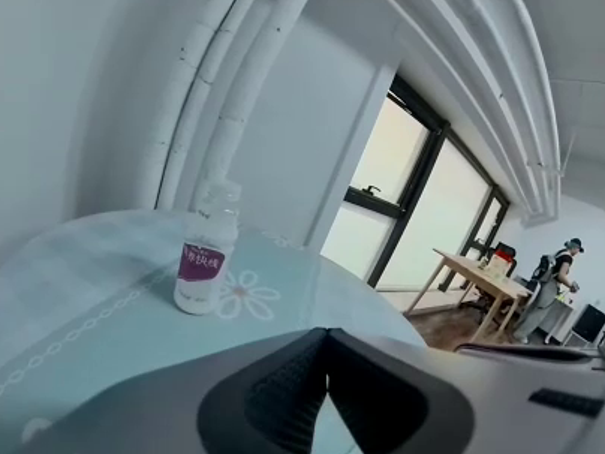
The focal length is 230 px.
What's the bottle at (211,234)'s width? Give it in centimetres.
6.2 centimetres wide.

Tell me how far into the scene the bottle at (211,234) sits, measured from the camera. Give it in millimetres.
The bottle at (211,234) sits about 262 millimetres away.

